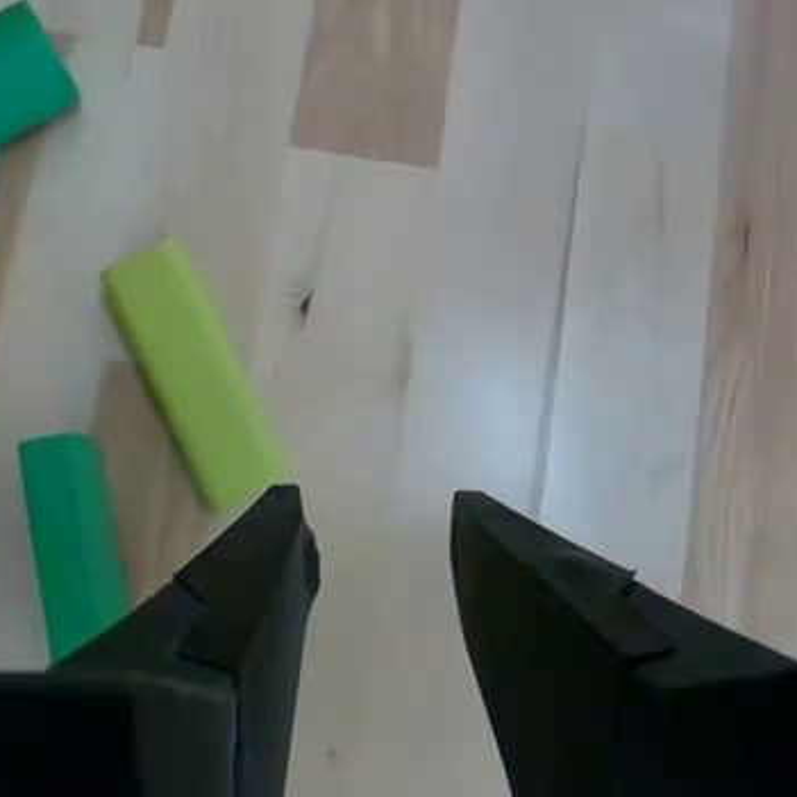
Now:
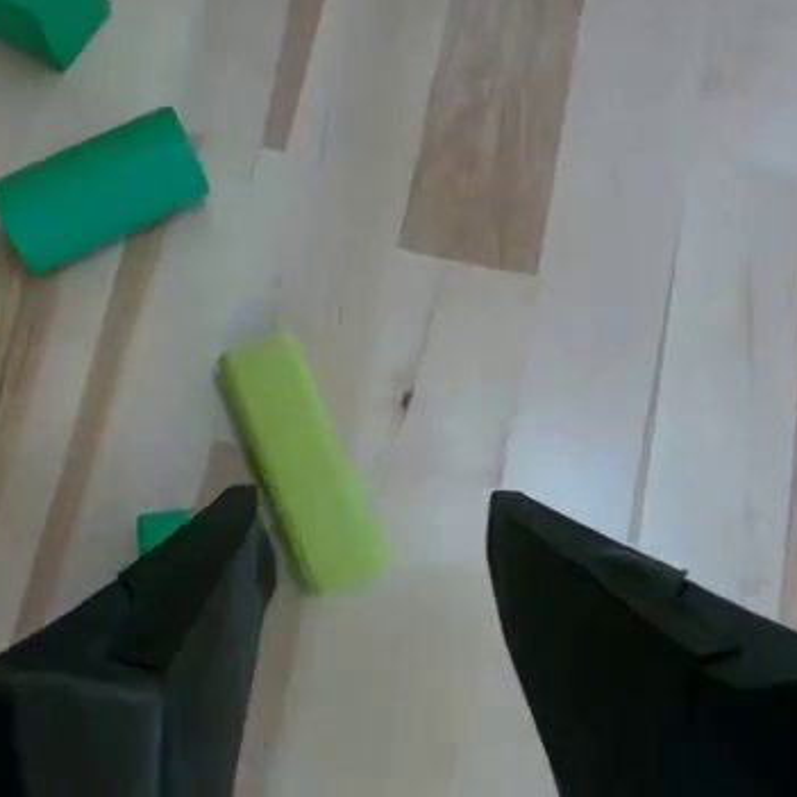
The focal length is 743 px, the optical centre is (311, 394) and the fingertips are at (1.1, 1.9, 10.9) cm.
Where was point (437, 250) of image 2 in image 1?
[331, 147]
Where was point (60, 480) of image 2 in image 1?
out of view
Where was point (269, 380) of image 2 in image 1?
[154, 298]
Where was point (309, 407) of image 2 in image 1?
[198, 319]
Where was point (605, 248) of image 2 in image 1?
[508, 135]
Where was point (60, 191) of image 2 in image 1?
out of view
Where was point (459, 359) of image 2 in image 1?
[360, 261]
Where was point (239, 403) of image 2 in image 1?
[126, 320]
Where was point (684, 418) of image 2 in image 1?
[594, 306]
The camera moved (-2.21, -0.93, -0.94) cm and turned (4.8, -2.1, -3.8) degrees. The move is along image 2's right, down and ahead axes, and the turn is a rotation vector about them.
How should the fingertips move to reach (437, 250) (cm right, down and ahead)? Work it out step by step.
Match in image 1: (331, 147)
Lens distortion: small
With the camera's turn undone = (331, 147) rotated by (-4.8, 2.1, 3.8) degrees = (371, 217)
Disparity in x = 371 - 437 = -66 px
Pixels from centre = 371 - 311 = 60 px
Depth = (focal length × move right - pixels from centre × move ahead) / disparity = (743 × (-2.21) - 60 × (-0.94)) / (-66) = (-1642.03 - (-56.4)) / (-66) = -1585.63 / (-66) = 24.0 cm
Right of the camera = (x - centre x) × depth / focal length = (437 - 311) × 24.0 / 743 = 4.1 cm
Down from the camera = (y - centre y) × depth / focal length = (250 - 394) × 24.0 / 743 = -4.7 cm
Offset = (right, down, depth) - fingertips = (4.1, -4.7, 24.0) - (1.1, 1.9, 10.9) = (3.0, -6.6, 13.1) cm
Between the fingers? no
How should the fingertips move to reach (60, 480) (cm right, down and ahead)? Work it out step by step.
Match in image 1: out of view, so can't triangulate
Depth ≈ 22.6 cm
Right of the camera = (x - centre x) × depth / focal length = (60 - 311) × 22.6 / 743 = -7.6 cm
Down from the camera = (y - centre y) × depth / focal length = (480 - 394) × 22.6 / 743 = 2.6 cm
Offset = (right, down, depth) - fingertips = (-7.6, 2.6, 22.6) - (1.1, 1.9, 10.9) = (-8.7, 0.7, 11.7) cm
Between the fingers? no
